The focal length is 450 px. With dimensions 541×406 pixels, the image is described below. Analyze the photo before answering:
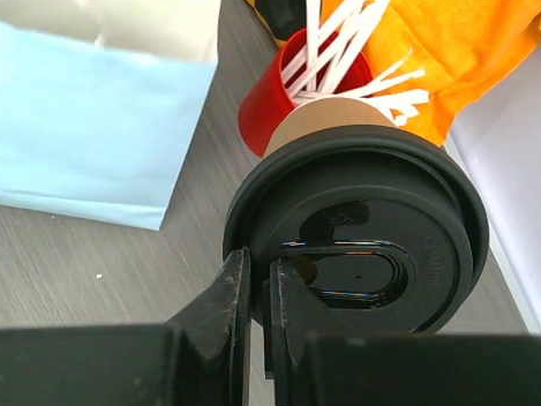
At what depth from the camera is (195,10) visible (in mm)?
333

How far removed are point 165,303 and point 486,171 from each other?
19.35 inches

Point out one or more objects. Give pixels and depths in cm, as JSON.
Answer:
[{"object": "takeout coffee", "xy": [363, 233], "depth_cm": 13.7}]

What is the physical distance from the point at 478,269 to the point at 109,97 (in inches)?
9.28

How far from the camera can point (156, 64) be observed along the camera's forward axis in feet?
0.850

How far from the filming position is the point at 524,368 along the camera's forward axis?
32 millimetres

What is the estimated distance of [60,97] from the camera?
0.936 feet

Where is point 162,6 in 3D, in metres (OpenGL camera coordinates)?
(-0.082, 0.150, -0.344)

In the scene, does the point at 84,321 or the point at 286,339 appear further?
the point at 84,321

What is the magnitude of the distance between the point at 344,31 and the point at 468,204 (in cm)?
35.2

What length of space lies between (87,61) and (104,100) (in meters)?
0.038

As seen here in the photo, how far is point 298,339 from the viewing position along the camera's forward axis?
0.076m

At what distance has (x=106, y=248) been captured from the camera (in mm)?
501

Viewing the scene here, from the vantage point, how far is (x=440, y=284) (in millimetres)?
145

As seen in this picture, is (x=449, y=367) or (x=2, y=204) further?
(x=2, y=204)

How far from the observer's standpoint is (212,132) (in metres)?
0.563

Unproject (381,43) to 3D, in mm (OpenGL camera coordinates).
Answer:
(120, 173, -490)
